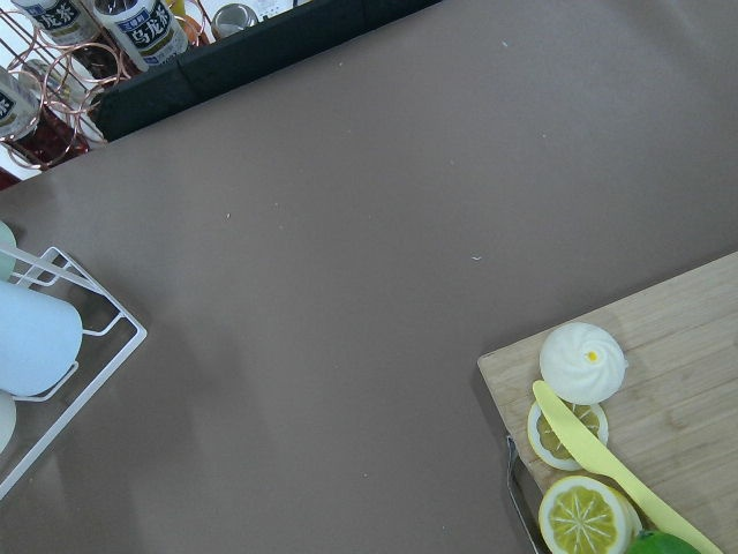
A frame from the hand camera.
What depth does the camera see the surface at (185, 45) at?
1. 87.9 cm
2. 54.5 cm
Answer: 2
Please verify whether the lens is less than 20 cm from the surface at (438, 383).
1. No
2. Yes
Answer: 1
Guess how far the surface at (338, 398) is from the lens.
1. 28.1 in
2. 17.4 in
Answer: 2
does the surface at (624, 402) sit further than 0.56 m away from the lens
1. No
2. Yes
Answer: 1
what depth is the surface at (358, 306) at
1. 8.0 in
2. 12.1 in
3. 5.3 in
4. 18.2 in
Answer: 4
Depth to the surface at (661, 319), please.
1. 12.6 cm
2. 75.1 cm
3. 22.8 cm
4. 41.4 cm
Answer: 4
